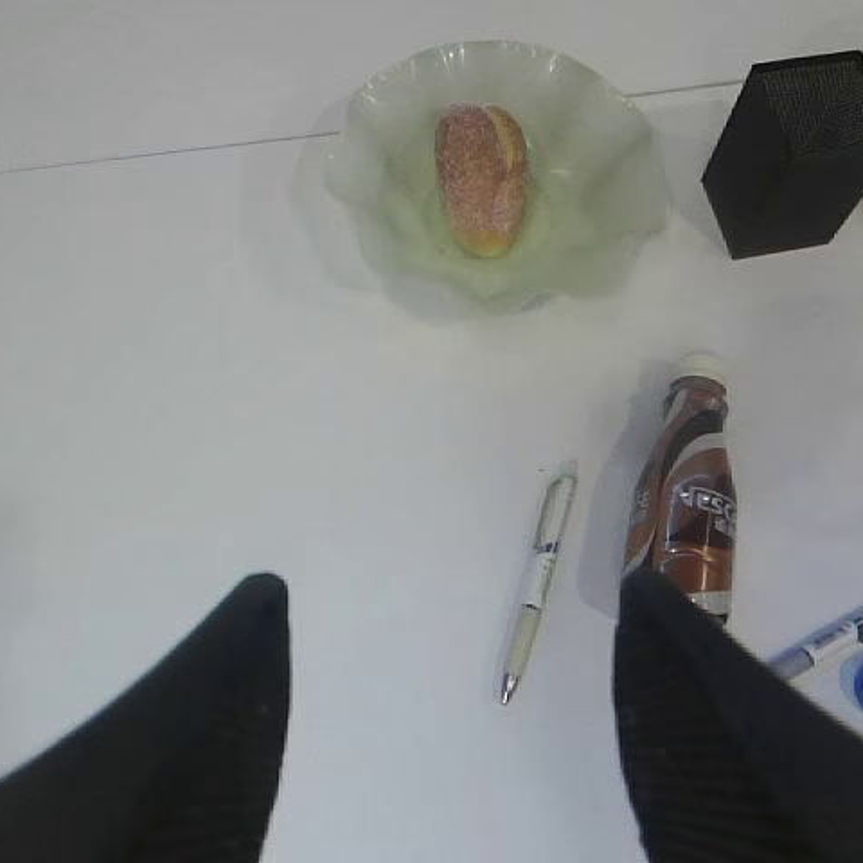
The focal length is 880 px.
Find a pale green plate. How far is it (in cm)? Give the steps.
Position in the image: (597, 198)
Opposite edges: (348, 204), (651, 141)
Size in the image = √((651 − 348)² + (204 − 141)²) = 309 px
True size ≈ 20.4 cm
Depth = focal length × true size / size in the image = 880 × 20.4 / 309 = 58.1 cm
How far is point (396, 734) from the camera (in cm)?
48.1
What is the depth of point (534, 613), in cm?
50.0
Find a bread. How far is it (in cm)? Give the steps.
Position in the image: (480, 148)
Opposite edges: (481, 106), (481, 256)
Size in the image = 256 − 106 = 150 px
True size ≈ 9.7 cm
Depth = focal length × true size / size in the image = 880 × 9.7 / 150 = 56.9 cm
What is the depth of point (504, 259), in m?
0.598
